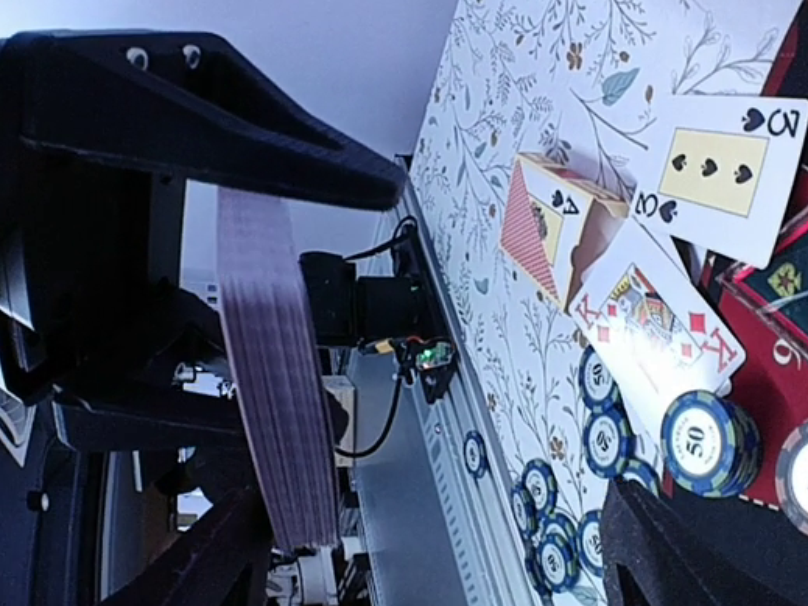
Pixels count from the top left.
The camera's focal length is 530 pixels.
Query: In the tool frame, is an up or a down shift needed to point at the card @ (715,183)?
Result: Up
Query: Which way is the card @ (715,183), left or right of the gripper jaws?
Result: Right
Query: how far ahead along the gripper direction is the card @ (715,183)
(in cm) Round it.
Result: Approx. 12 cm
